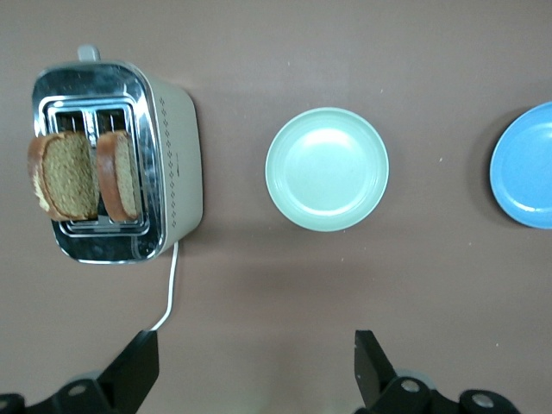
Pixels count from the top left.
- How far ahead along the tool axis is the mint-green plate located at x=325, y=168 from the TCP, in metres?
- 0.407 m
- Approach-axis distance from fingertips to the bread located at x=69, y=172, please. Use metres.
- 0.242 m
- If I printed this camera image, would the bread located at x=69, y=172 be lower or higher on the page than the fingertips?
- higher
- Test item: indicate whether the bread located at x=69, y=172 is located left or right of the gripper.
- left
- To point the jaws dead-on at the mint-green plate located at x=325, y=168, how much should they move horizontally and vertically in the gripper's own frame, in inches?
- 3.5 in right, 3.8 in up
